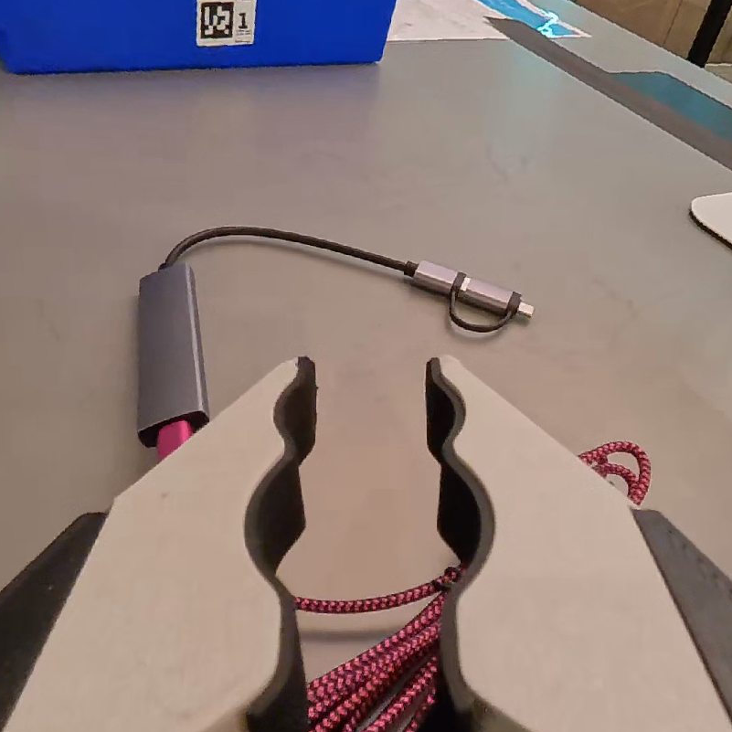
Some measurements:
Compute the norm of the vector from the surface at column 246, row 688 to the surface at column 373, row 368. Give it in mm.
Approximately 230 mm.

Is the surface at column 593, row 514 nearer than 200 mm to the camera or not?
Yes

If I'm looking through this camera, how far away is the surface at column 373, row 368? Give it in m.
The camera is 0.297 m from the surface at column 373, row 368.

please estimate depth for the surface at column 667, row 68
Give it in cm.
72.6 cm or so.

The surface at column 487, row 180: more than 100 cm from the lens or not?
No

